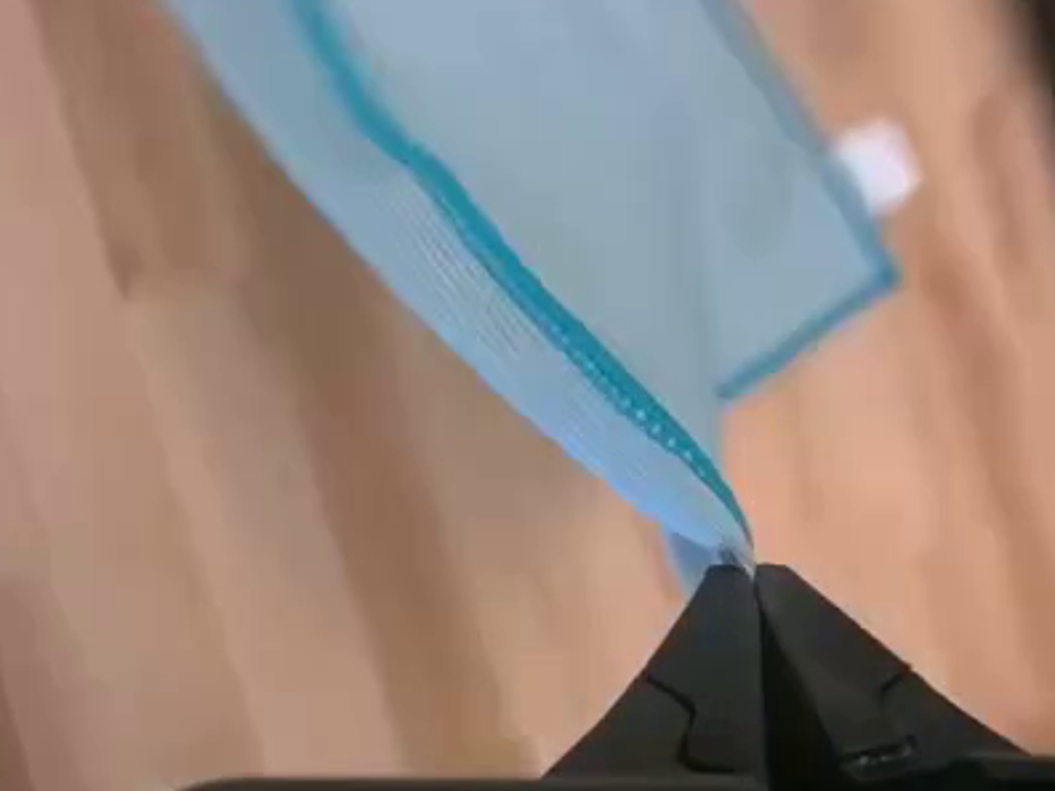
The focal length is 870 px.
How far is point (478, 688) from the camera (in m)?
0.320
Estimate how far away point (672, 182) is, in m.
0.347
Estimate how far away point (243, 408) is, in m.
0.308
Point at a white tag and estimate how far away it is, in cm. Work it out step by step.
Position in the image: (875, 153)
Edge pixels: (858, 126), (905, 200)
Size in pixels = √((905 - 858)² + (200 - 126)²) = 88 px
True size ≈ 3.9 cm
Depth = focal length × true size / size in pixels = 870 × 3.9 / 88 = 38.6 cm
